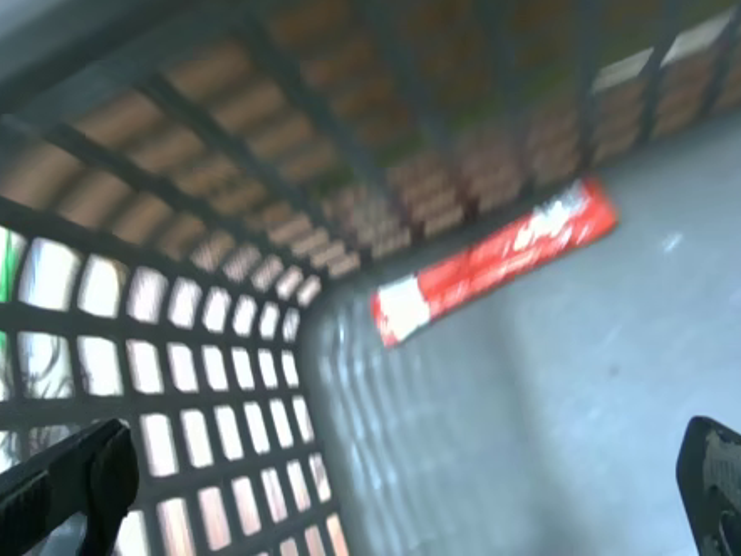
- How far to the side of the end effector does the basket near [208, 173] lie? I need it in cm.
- 7.3 centimetres left
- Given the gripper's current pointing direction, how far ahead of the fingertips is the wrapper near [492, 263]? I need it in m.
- 0.223 metres
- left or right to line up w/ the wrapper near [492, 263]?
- right
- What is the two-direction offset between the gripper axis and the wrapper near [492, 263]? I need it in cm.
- 5.1 centimetres right and 7.7 centimetres down
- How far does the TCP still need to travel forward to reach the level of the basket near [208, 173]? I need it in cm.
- 12.4 centimetres
